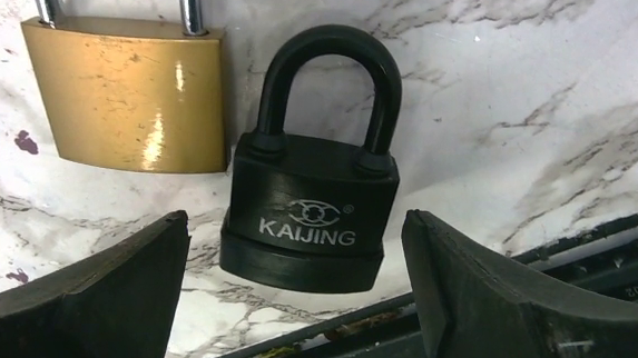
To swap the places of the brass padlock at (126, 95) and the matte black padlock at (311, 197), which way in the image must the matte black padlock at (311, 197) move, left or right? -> left
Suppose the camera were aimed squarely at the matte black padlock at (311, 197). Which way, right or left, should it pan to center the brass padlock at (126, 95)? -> left
